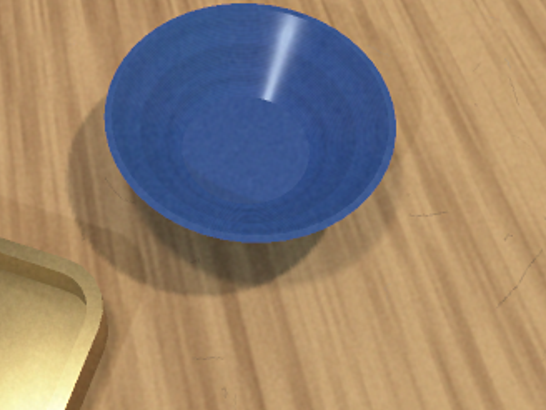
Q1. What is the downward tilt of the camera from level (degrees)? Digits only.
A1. 61

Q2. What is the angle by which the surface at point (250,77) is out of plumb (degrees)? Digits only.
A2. 47

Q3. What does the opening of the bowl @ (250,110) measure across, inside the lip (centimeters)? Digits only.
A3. 9.4

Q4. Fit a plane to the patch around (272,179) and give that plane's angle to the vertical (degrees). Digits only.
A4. 90

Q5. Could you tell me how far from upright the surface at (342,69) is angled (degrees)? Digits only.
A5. 44

